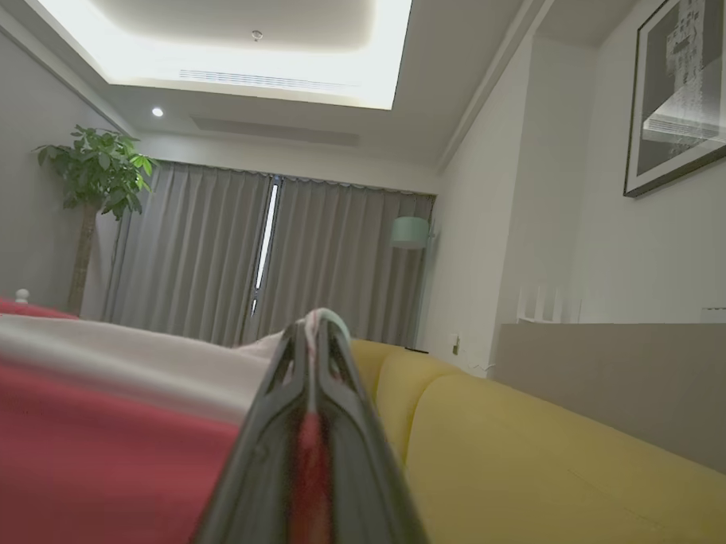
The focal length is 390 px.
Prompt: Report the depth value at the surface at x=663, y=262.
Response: 48.8 inches

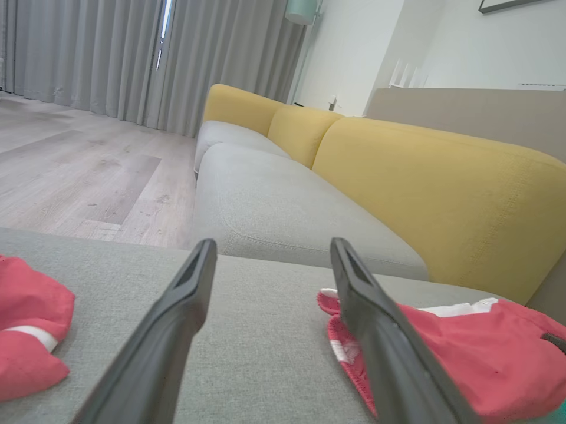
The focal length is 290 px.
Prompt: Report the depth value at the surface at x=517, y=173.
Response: 26.5 inches

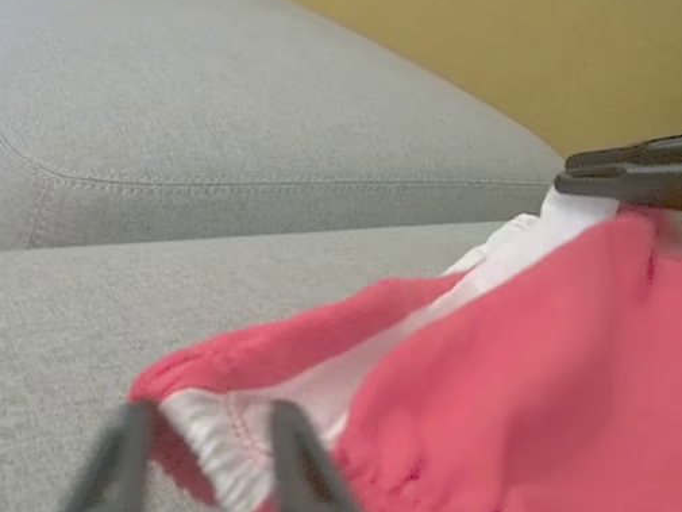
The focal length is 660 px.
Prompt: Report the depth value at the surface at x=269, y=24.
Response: 29.9 inches

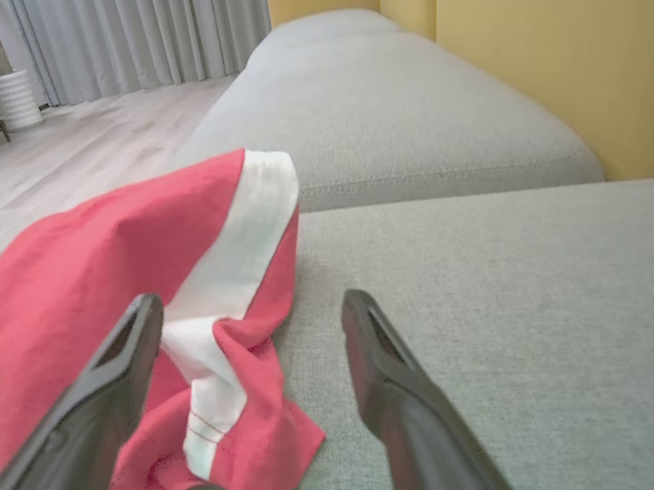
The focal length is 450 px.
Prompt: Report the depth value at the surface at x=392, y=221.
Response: 13.9 inches

